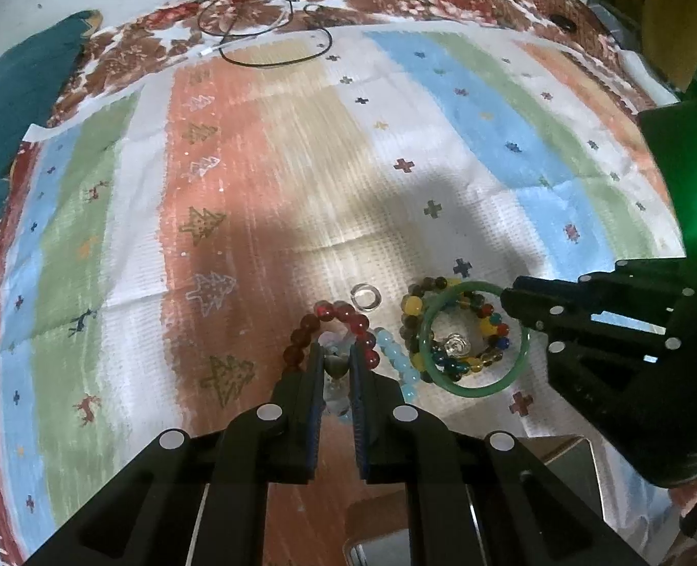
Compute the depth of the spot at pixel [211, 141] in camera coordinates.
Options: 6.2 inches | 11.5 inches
11.5 inches
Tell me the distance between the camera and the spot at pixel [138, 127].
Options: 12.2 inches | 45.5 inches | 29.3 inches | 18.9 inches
12.2 inches
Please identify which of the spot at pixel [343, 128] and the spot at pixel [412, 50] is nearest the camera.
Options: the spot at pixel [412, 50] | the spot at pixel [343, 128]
the spot at pixel [343, 128]
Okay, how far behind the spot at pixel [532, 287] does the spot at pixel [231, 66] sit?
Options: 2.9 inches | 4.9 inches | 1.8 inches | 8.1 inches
8.1 inches
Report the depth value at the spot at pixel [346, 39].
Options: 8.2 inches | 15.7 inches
15.7 inches
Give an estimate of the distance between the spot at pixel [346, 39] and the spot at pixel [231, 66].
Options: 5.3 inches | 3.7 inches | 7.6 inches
7.6 inches
